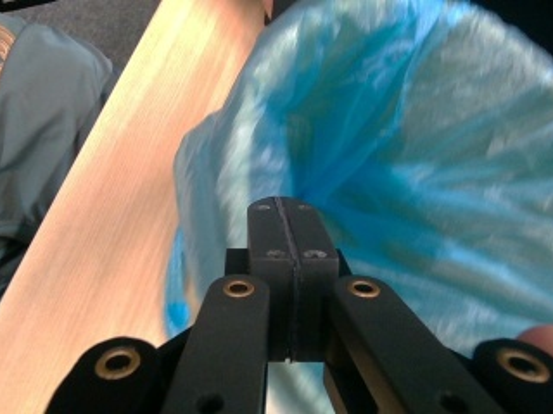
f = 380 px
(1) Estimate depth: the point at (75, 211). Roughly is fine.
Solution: 285 millimetres
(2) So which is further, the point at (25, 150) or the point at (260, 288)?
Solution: The point at (25, 150)
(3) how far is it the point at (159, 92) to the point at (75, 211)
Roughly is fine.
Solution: 131 millimetres
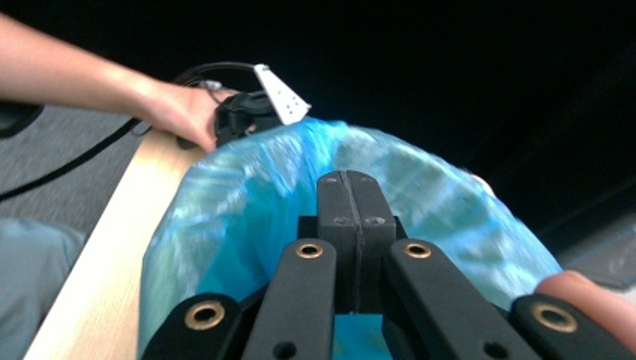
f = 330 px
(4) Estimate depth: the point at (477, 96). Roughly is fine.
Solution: 1270 millimetres
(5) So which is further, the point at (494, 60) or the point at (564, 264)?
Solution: The point at (564, 264)
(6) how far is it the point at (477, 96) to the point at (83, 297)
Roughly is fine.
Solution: 1364 millimetres
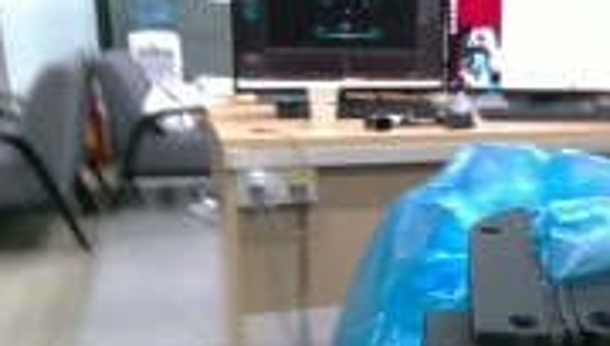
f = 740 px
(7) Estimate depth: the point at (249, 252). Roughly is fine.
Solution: 1718 millimetres
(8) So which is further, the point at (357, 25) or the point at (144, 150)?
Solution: The point at (144, 150)
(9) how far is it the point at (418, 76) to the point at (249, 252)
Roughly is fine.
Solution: 795 millimetres
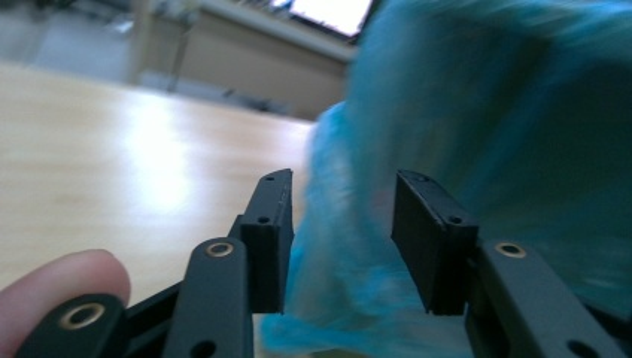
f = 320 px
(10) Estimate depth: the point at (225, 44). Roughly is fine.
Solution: 1527 millimetres
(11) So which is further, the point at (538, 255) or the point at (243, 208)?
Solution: The point at (243, 208)
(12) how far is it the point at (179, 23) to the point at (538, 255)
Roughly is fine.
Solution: 1609 millimetres
